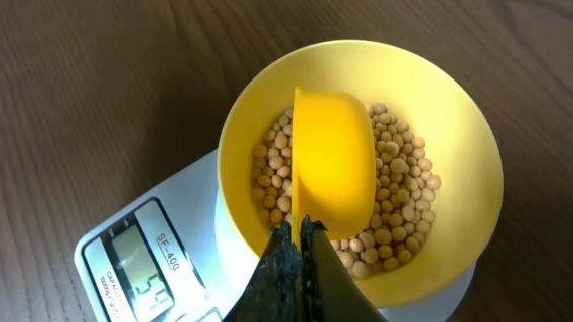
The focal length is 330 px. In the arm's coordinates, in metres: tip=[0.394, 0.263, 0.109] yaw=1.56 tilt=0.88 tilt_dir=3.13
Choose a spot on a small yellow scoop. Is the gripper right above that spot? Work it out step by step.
Small yellow scoop: pixel (333, 156)
Where the gripper would land: (288, 278)
Error right in the picture ≈ 0.015 m
Error up in the picture ≈ 0.034 m
Picture right, in the arm's axes = (cos(yaw), sin(yaw)) = (cos(1.56), sin(1.56)) = (0.011, 1.000)
Picture up, in the arm's axes = (-sin(yaw), cos(yaw)) = (-1.000, 0.011)
Move = error right * picture right + error up * picture up = 0.015 * (0.011, 1.000) + 0.034 * (-1.000, 0.011) = (-0.034, 0.015) m
Target = tip + move = (0.394, 0.263) + (-0.034, 0.015) = (0.360, 0.278) m
Distance to move = sqrt((-0.034)^2 + 0.015^2) = 0.037 m
Lined up (within 0.02 m)? 0.037 >= 0.02, so no
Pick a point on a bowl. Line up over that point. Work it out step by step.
Bowl: pixel (369, 69)
Where the gripper would land: (288, 278)
Error right in the picture ≈ 0.040 m
Error up in the picture ≈ 0.095 m
Picture right, in the arm's axes = (cos(yaw), sin(yaw)) = (cos(1.56), sin(1.56)) = (0.011, 1.000)
Picture up, in the arm's axes = (-sin(yaw), cos(yaw)) = (-1.000, 0.011)
Move = error right * picture right + error up * picture up = 0.040 * (0.011, 1.000) + 0.095 * (-1.000, 0.011) = (-0.095, 0.041) m
Target = tip + move = (0.394, 0.263) + (-0.095, 0.041) = (0.299, 0.304) m
Distance to move = sqrt((-0.095)^2 + 0.041^2) = 0.103 m
Lined up to begin with (within 0.02 m)? 0.103 >= 0.02, so no
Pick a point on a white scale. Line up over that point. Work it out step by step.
White scale: pixel (165, 261)
Where the gripper would land: (288, 278)
Error right in the picture ≈ -0.071 m
Error up in the picture ≈ 0.008 m
Picture right, in the arm's axes = (cos(yaw), sin(yaw)) = (cos(1.56), sin(1.56)) = (0.011, 1.000)
Picture up, in the arm's axes = (-sin(yaw), cos(yaw)) = (-1.000, 0.011)
Move = error right * picture right + error up * picture up = -0.071 * (0.011, 1.000) + 0.008 * (-1.000, 0.011) = (-0.009, -0.071) m
Target = tip + move = (0.394, 0.263) + (-0.009, -0.071) = (0.385, 0.192) m
Distance to move = sqrt((-0.009)^2 + (-0.071)^2) = 0.072 m
Lined up to begin with (within 0.02 m)? 0.072 >= 0.02, so no
